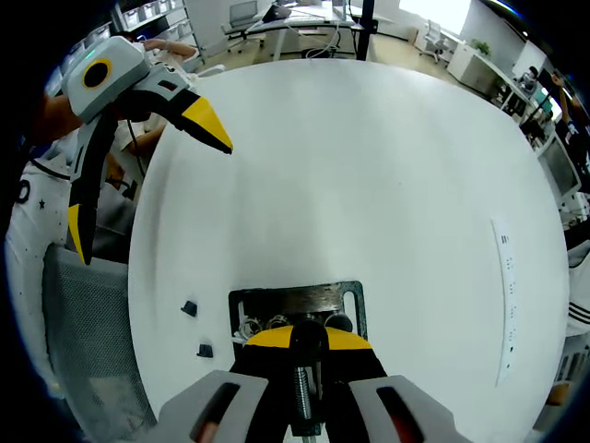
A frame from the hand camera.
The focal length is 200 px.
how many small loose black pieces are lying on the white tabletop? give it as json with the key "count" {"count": 2}
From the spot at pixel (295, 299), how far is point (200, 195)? 18.4 cm
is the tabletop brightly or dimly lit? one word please brightly
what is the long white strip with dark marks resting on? it's resting on the white table, over on the right side.
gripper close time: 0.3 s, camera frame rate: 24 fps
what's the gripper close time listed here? 0.3 s
